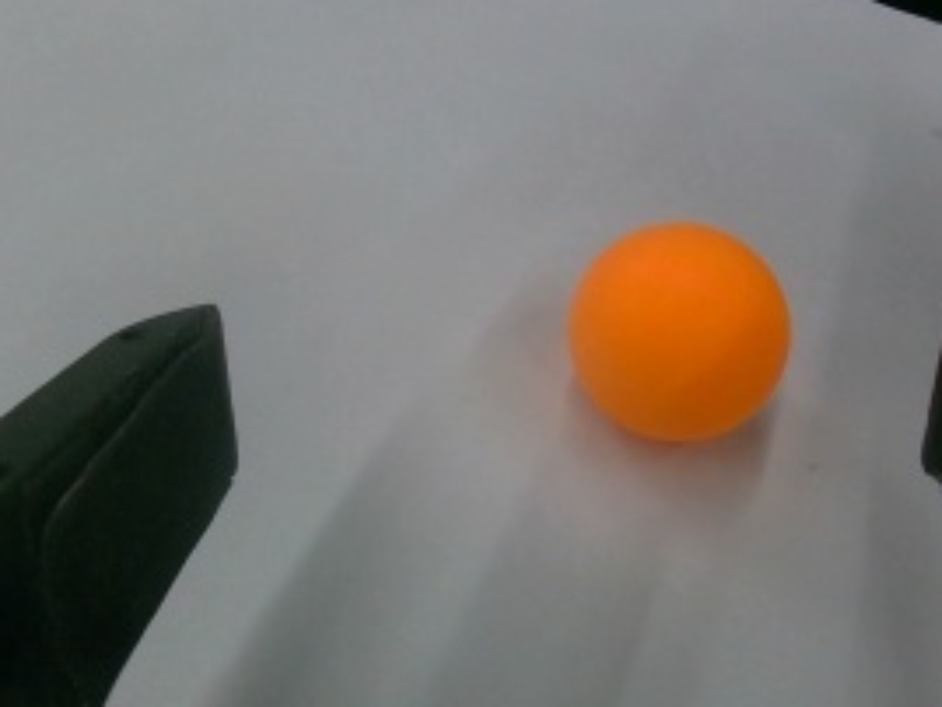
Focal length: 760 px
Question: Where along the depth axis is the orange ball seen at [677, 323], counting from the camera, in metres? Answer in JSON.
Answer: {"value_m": 0.124}

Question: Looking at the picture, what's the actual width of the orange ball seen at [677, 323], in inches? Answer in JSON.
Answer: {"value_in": 1.5}

